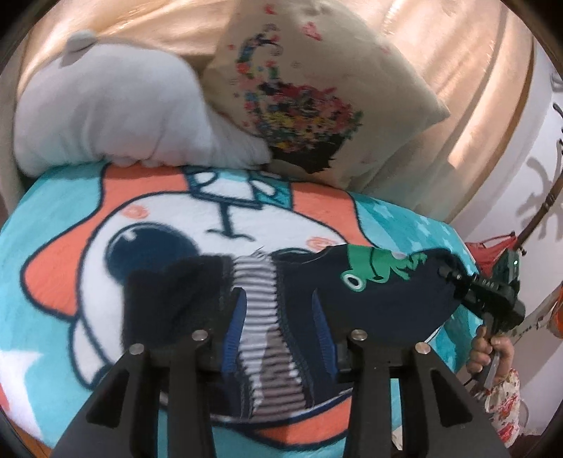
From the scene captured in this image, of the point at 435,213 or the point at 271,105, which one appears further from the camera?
the point at 435,213

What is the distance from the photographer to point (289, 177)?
0.355 m

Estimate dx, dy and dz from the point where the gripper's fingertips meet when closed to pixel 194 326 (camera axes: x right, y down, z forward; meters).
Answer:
(-0.068, 0.037, 0.023)

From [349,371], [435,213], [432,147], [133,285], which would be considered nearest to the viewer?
[349,371]

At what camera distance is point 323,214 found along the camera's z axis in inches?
12.83

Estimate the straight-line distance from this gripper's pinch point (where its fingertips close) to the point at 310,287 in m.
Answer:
0.088

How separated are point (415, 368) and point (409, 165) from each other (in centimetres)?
46.9

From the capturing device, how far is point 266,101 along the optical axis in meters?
0.231

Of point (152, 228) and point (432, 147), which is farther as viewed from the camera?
point (432, 147)

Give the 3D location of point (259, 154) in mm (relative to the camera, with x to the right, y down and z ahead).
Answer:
(-30, -121, 304)

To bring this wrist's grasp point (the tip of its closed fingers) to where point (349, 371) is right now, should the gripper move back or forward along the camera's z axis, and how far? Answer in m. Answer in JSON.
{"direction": "back", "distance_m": 0.068}

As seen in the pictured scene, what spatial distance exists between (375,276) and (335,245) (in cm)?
6.5

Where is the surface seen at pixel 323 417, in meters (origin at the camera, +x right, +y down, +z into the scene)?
(0.037, 0.155, 0.135)

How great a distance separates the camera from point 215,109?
25.8 cm

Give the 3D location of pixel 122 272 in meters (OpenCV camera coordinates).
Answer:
(-0.144, 0.033, 0.159)

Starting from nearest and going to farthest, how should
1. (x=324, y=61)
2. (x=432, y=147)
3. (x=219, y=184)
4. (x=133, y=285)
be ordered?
(x=133, y=285)
(x=324, y=61)
(x=219, y=184)
(x=432, y=147)

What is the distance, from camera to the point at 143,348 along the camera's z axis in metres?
0.063

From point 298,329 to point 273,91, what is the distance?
0.258 meters

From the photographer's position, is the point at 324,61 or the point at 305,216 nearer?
the point at 324,61

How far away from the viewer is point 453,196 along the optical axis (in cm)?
51.6

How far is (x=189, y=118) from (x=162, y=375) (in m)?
0.258

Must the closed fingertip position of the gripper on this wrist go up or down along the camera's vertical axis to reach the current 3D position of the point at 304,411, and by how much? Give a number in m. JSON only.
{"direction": "down", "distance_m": 0.107}

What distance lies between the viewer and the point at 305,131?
0.861ft

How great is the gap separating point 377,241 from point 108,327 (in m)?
0.377

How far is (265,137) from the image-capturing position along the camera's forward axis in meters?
0.283

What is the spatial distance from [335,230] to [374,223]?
0.110 m

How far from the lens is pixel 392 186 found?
1.476ft
